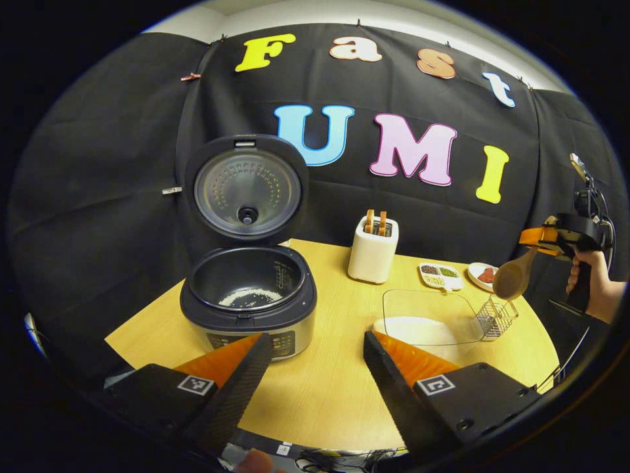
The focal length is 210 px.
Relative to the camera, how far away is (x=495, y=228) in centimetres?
69.5

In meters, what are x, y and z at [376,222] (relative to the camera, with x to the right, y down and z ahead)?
(0.196, -0.052, 0.650)

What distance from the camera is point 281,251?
0.430m

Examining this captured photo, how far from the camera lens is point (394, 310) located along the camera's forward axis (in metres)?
0.479

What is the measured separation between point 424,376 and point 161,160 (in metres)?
1.100

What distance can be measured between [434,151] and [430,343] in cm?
75.6

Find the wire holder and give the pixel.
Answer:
(496,316)

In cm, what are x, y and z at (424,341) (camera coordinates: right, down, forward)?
(23.7, 25.5, 35.4)

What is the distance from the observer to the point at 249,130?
0.789m

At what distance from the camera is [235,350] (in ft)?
0.352

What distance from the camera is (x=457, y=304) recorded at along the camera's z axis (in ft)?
1.580

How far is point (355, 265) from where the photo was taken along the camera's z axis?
23.64 inches

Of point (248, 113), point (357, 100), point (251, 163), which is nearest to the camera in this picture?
point (251, 163)

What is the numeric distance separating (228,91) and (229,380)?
1.150 m

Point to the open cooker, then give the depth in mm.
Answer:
[249, 296], 429 mm

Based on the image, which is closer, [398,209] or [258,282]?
[258,282]

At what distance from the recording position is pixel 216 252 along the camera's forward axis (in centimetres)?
40.4

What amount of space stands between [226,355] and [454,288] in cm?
67.9

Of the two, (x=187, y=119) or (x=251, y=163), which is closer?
(x=251, y=163)
